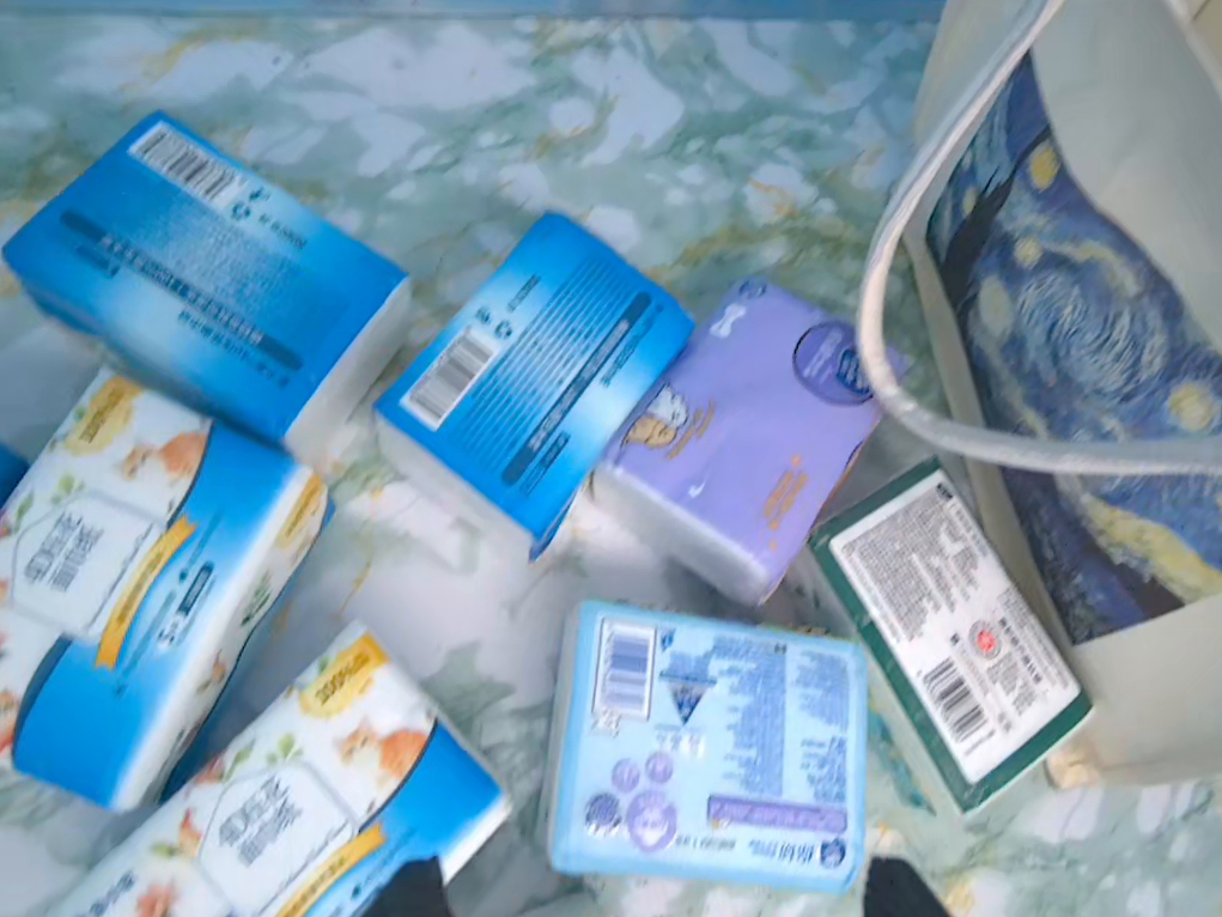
Question: How far does the pale-blue pack near (710, 746) extend at its longest? Reply in plain English.
Answer: The length of the pale-blue pack near (710, 746) is about 14.2cm.

Question: Work out how far the green-white pack near (946, 632) is from the pale-blue pack near (710, 746). Reply in plain English.
Answer: As the crow flies, the green-white pack near (946, 632) to the pale-blue pack near (710, 746) is 13.2cm.

Question: Depth reading at the pale-blue pack near (710, 746)? Reply in plain English.
Answer: In camera coordinates, the pale-blue pack near (710, 746) has a depth of 34.4cm.

